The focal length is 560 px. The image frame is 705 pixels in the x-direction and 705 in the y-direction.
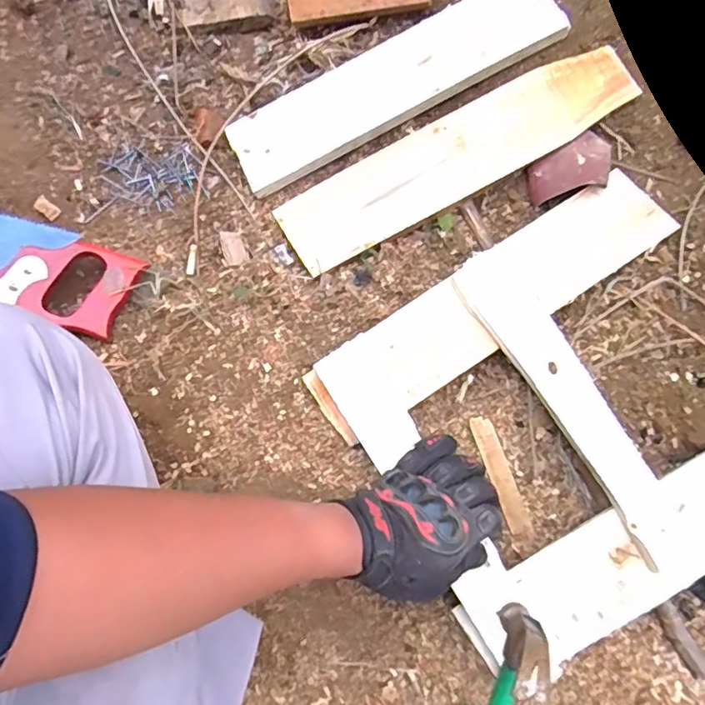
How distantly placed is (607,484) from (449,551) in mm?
174

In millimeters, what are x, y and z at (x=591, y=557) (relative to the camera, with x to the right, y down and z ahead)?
(220, 188, 514)

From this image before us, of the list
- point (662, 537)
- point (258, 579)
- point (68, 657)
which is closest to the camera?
point (68, 657)

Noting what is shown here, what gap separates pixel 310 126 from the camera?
2.037 feet

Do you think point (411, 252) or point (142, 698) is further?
point (411, 252)

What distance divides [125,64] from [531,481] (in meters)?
0.65

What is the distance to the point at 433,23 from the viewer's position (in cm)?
62.8

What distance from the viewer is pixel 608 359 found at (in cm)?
56.5

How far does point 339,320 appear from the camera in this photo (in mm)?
595

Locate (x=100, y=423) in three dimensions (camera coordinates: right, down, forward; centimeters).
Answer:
(-16.7, 4.7, 37.0)

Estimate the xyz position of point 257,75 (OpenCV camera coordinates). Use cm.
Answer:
(-11.6, -34.1, 68.7)

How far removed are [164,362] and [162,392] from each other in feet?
0.10

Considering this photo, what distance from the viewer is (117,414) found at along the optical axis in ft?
1.26

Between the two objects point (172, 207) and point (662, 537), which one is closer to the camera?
point (662, 537)

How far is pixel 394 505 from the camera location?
0.46m

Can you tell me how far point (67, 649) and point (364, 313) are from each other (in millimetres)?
400

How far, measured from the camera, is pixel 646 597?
1.644 ft

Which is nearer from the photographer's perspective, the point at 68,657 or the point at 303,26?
the point at 68,657

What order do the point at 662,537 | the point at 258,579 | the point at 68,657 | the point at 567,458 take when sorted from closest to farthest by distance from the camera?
1. the point at 68,657
2. the point at 258,579
3. the point at 662,537
4. the point at 567,458

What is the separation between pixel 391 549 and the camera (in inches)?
16.30

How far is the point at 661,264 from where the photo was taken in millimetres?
570

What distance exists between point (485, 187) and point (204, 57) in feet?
1.26

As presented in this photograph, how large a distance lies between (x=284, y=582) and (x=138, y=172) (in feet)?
1.54
